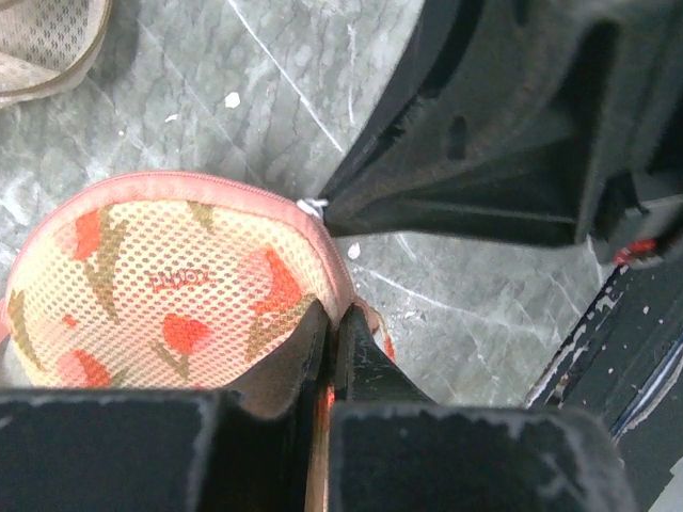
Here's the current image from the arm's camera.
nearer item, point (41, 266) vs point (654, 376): point (41, 266)
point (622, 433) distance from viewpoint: 26.9 cm
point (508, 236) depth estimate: 13.4 cm
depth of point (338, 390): 8.1 cm
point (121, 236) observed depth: 15.1 cm
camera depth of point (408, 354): 25.5 cm
